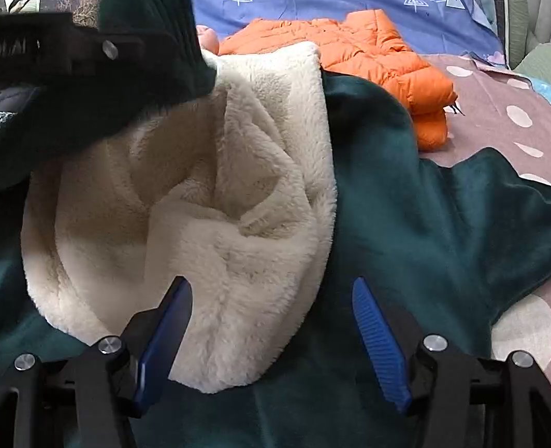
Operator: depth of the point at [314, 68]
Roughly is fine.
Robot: 24 cm
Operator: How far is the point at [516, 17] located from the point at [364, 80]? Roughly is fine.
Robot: 117 cm
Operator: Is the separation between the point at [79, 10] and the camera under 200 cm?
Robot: yes
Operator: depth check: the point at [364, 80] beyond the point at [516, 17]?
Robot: no
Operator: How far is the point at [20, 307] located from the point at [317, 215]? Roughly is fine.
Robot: 25 cm
